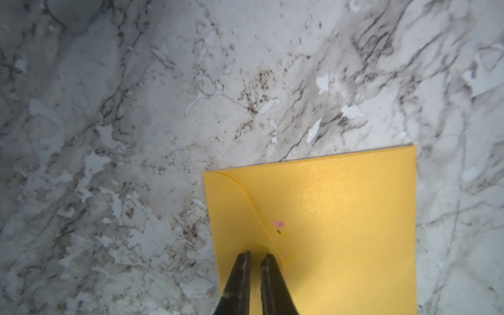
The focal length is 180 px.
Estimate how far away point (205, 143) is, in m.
0.089
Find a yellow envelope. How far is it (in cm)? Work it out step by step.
Pixel: (340, 218)
Edges: (211, 231), (414, 230)
Size in pixels = √((414 − 211)² + (231 − 230)²) = 203 px
Physical size ≈ 10.8 cm
Depth = focal length × physical size ÷ size in pixels = 180 × 10.8 ÷ 203 = 9.6 cm
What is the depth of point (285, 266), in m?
0.096
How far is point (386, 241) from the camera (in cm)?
9.4
